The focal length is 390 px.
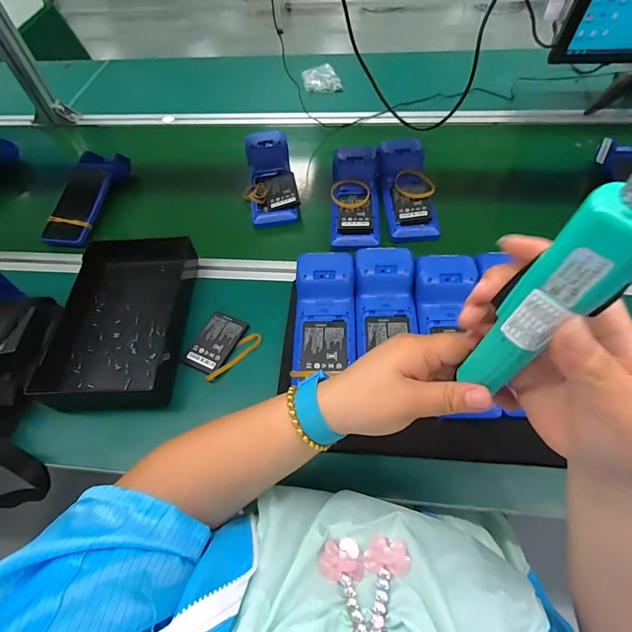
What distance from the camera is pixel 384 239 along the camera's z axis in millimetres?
653

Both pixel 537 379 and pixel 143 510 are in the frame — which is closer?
pixel 537 379

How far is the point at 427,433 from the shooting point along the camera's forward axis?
492mm

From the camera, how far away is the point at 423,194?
0.66 metres

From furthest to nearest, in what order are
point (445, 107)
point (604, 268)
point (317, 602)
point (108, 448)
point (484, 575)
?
point (445, 107) > point (108, 448) > point (484, 575) > point (317, 602) > point (604, 268)

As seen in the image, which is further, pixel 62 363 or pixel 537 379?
pixel 62 363

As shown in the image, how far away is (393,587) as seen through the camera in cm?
29.2

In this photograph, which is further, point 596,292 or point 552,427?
point 552,427

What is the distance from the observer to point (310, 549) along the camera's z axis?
30.8cm

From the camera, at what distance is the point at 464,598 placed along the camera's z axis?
0.28 m

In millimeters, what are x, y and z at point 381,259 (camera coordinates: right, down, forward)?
(89, -77, 530)

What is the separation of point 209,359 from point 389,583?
34.1 cm

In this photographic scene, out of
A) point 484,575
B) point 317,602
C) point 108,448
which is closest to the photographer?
point 317,602

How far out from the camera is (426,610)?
0.26 m

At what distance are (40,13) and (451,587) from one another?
9.569 ft

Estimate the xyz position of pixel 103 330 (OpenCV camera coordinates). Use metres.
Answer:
(-0.310, 0.022, 0.566)

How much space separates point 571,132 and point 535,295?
0.75m

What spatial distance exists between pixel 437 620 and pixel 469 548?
0.08 meters

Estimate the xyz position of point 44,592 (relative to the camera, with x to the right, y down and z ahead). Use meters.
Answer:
(-0.176, 0.180, 0.252)

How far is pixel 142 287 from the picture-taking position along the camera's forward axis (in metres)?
0.60

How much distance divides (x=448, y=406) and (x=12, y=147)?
99.5 centimetres

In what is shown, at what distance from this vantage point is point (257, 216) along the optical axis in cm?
67.2

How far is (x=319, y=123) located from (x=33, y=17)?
7.260 ft
